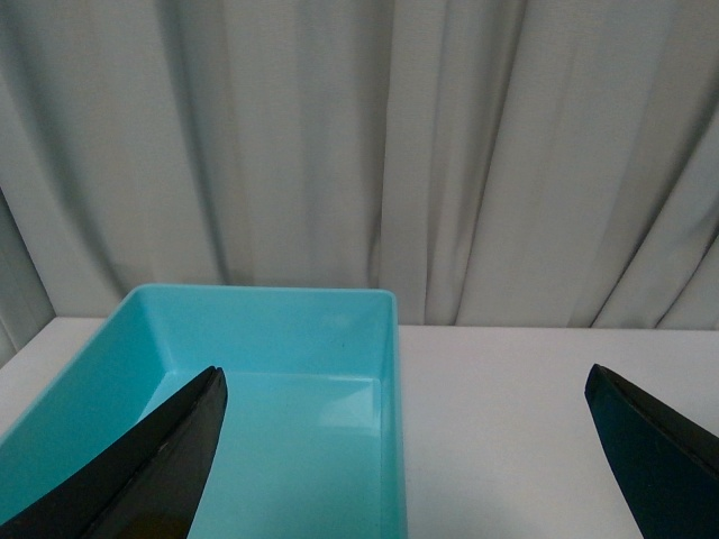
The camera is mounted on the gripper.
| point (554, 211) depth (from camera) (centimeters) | 43.4 |
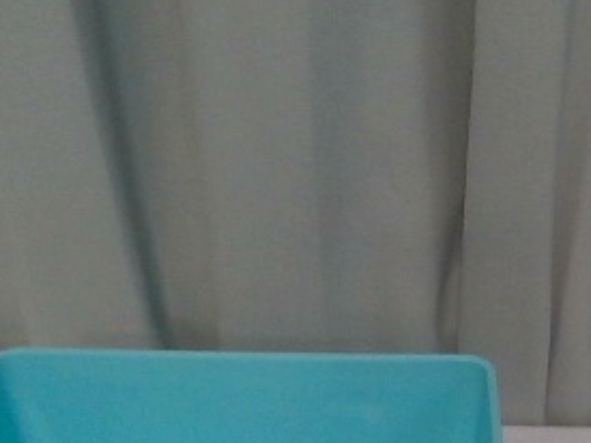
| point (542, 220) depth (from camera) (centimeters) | 42.1 |
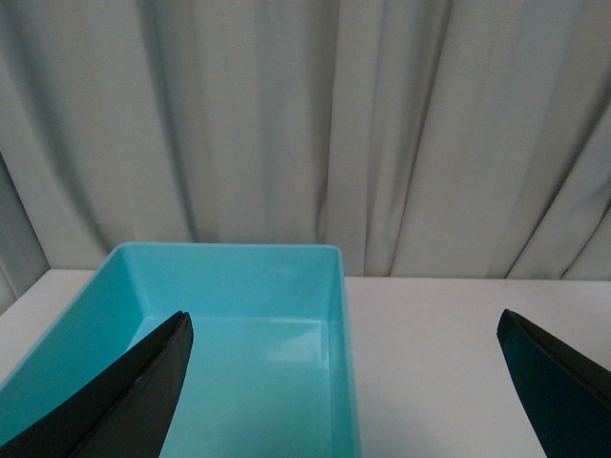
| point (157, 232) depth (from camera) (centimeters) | 47.8 |
